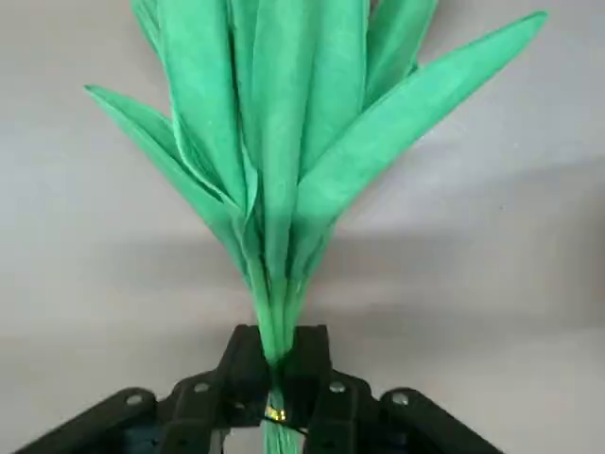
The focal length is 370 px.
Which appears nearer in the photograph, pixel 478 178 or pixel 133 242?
pixel 478 178

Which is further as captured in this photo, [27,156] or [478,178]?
[27,156]

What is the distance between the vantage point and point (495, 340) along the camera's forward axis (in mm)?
220

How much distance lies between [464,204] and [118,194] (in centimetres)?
21.3

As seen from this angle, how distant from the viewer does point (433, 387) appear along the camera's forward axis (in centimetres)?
22.6

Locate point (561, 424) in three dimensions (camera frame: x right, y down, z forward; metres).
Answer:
(0.157, 0.118, 0.222)

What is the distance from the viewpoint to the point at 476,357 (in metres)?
0.222

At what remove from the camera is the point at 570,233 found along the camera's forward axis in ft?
0.693

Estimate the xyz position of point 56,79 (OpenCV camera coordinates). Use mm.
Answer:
(-156, -95, 227)

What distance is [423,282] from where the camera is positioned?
0.220 m

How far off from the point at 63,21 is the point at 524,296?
32.6 cm

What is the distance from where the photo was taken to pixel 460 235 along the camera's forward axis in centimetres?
21.6

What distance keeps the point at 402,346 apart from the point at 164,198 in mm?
174

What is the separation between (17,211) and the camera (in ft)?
0.778

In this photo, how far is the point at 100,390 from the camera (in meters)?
0.244

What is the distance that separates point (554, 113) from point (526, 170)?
0.115 ft

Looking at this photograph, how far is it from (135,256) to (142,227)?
2.0 cm

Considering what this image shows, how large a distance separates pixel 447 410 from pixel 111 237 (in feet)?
0.785

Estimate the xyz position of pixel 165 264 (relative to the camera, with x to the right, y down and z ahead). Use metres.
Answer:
(-0.089, 0.021, 0.232)

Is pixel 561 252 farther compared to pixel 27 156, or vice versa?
pixel 27 156

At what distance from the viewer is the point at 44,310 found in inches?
9.53
